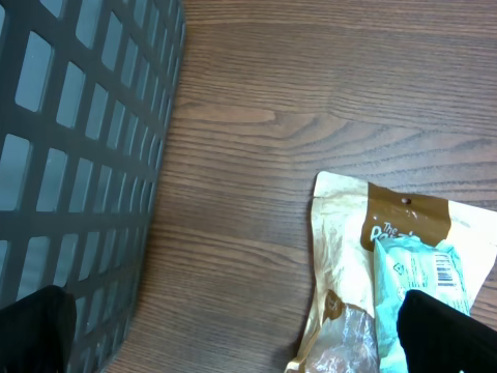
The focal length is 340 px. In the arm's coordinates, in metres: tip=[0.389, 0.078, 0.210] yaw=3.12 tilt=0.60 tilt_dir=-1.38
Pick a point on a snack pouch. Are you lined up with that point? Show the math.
Snack pouch: pixel (416, 265)
Where the gripper would land if it went straight down: (261, 254)
Error right in the picture ≈ 0.115 m
Error up in the picture ≈ -0.004 m
Picture right, in the arm's axes = (cos(yaw), sin(yaw)) = (cos(3.12), sin(3.12)) = (-1.000, 0.022)
Picture up, in the arm's axes = (-sin(yaw), cos(yaw)) = (-0.022, -1.000)
Move = error right × picture right + error up × picture up = 0.115 × (-1.000, 0.022) + (-0.004) × (-0.022, -1.000) = (-0.115, 0.007) m
New position = tip + move = (0.389, 0.078) + (-0.115, 0.007) = (0.274, 0.085) m
Distance to move = √((-0.115)² + 0.007²) = 0.115 m
Lined up (within 0.02 m)? 0.115 ≥ 0.02, so no
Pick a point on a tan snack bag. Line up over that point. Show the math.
Tan snack bag: pixel (363, 212)
Where the gripper would land if it went straight down: (261, 254)
Error right in the picture ≈ 0.083 m
Error up in the picture ≈ 0.036 m
Picture right, in the arm's axes = (cos(yaw), sin(yaw)) = (cos(3.12), sin(3.12)) = (-1.000, 0.022)
Picture up, in the arm's axes = (-sin(yaw), cos(yaw)) = (-0.022, -1.000)
Move = error right × picture right + error up × picture up = 0.083 × (-1.000, 0.022) + 0.036 × (-0.022, -1.000) = (-0.084, -0.034) m
New position = tip + move = (0.389, 0.078) + (-0.084, -0.034) = (0.305, 0.044) m
Distance to move = √((-0.084)² + (-0.034)²) = 0.091 m
Lined up before moving (within 0.02 m)? 0.091 ≥ 0.02, so no
